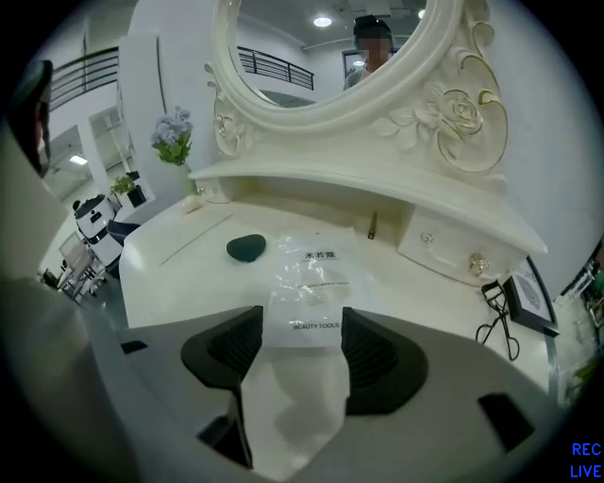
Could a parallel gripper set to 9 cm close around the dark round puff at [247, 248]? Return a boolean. true
